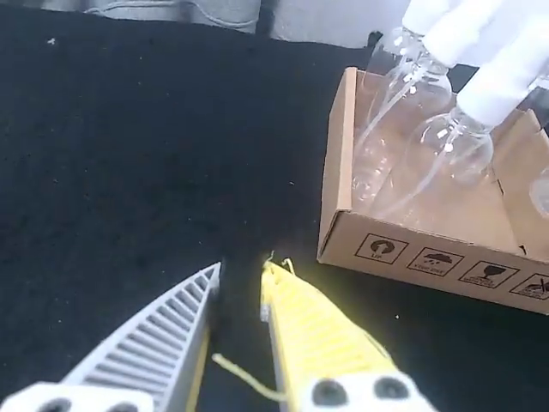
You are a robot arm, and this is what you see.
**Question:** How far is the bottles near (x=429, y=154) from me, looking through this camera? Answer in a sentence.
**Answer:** From the viewpoint of this photo, the bottles near (x=429, y=154) are 7.9in away.

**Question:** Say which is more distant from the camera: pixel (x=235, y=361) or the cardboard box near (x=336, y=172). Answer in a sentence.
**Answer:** From the camera's viewpoint, the farther of pixel (x=235, y=361) and the cardboard box near (x=336, y=172) is the cardboard box near (x=336, y=172).

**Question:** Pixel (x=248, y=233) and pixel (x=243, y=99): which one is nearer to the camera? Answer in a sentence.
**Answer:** Between pixel (x=248, y=233) and pixel (x=243, y=99), the lens is nearest to pixel (x=248, y=233).

